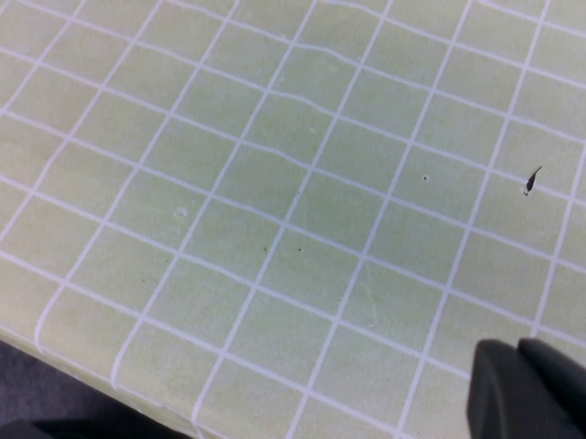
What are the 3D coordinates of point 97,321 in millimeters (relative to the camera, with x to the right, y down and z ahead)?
(-106, 49, 305)

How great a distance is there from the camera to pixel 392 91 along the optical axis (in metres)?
0.360

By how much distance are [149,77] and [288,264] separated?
6.08 inches

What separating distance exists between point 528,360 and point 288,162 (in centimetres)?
25.0

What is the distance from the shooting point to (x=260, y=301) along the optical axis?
31.1 cm

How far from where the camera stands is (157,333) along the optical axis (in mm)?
304

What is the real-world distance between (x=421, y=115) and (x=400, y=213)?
0.228 ft

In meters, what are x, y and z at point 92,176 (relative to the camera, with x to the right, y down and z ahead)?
(-0.119, -0.033, 0.335)

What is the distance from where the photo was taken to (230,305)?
1.016 ft

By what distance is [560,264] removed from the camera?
0.321 m

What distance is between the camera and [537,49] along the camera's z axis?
373 mm

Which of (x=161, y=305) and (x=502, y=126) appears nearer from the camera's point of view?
(x=161, y=305)

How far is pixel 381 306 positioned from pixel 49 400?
0.761 feet

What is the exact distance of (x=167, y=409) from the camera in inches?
11.65

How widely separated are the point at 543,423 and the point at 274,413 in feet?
0.729

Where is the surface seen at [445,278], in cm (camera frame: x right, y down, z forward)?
(8.8, 2.7, 31.7)

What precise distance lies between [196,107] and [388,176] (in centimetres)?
12.8

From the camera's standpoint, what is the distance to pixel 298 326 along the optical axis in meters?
0.306

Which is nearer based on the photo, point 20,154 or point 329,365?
point 329,365

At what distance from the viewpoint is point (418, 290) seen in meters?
0.315
